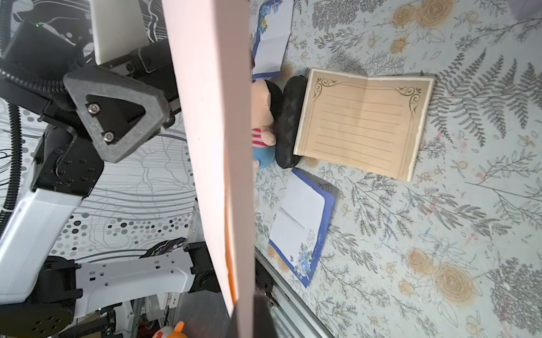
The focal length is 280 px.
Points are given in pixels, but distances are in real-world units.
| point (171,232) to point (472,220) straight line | 80 cm |
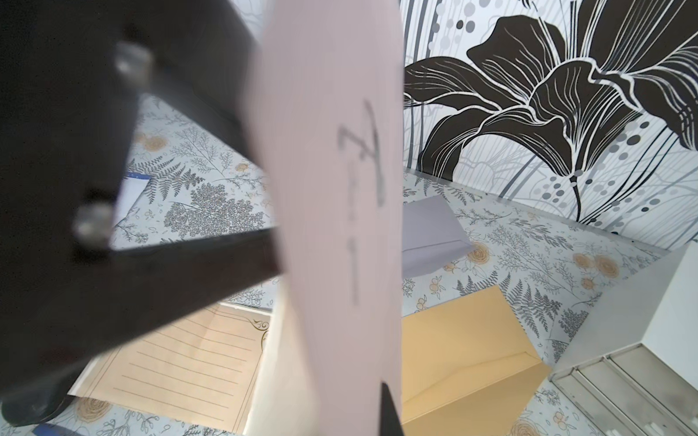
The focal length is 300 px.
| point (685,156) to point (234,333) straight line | 67 cm |
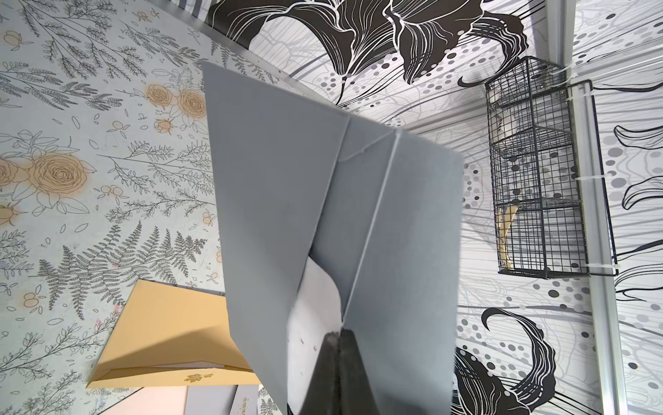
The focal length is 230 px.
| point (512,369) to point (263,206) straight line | 66 cm |
